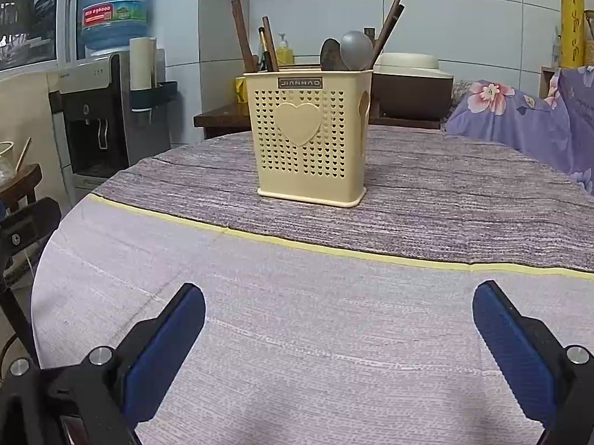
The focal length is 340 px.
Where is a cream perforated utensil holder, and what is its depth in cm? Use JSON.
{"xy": [309, 116], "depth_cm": 36.1}
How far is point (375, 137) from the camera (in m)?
0.698
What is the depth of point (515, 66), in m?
1.202
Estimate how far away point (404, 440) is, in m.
0.133
